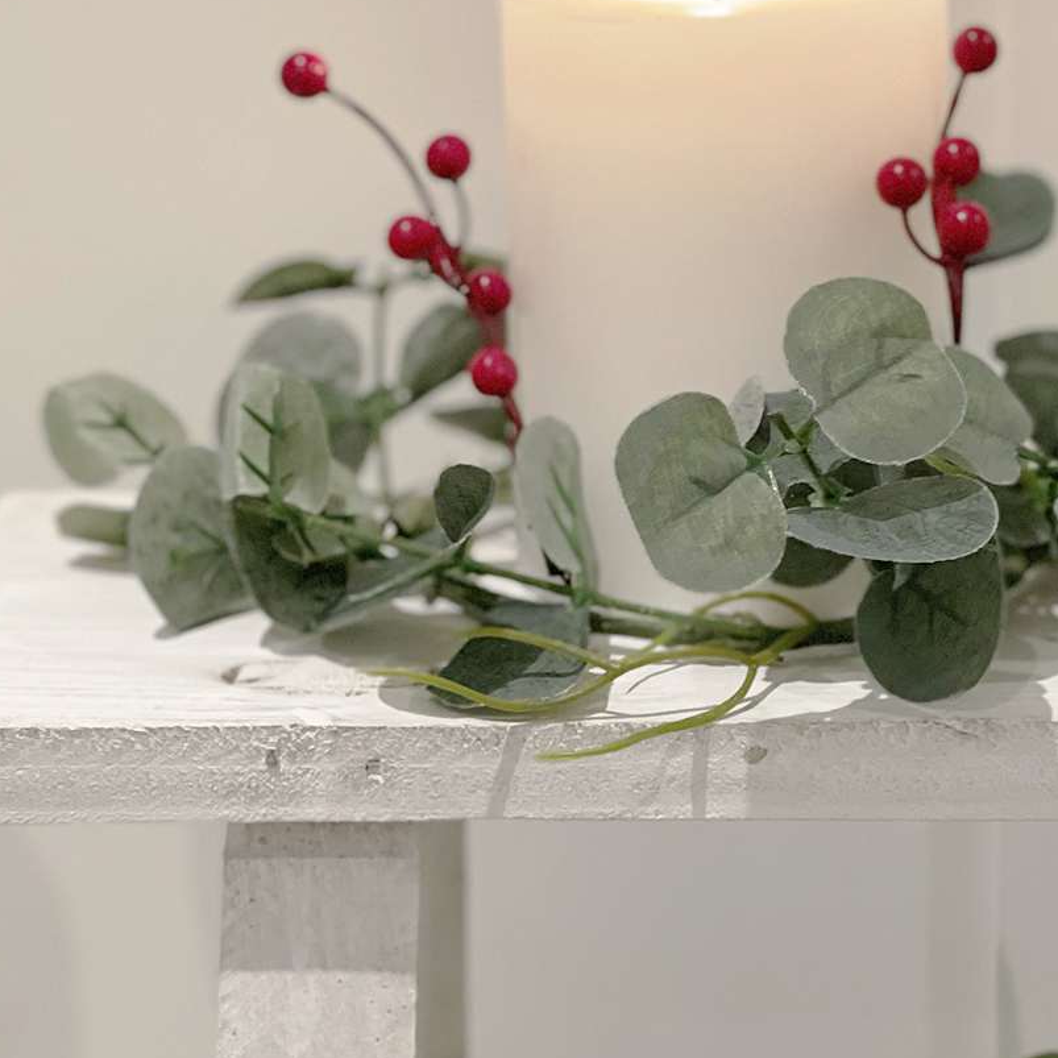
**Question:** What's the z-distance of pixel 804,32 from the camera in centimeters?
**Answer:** 53.0 centimetres

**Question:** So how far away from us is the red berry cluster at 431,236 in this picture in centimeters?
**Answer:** 55.4 centimetres

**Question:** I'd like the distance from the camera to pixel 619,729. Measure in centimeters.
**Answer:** 52.3 centimetres

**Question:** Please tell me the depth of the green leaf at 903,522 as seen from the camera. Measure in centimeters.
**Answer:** 51.0 centimetres

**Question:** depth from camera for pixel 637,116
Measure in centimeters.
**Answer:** 53.5 centimetres

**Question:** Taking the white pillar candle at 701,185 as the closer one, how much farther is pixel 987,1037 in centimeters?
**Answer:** 19.6 centimetres

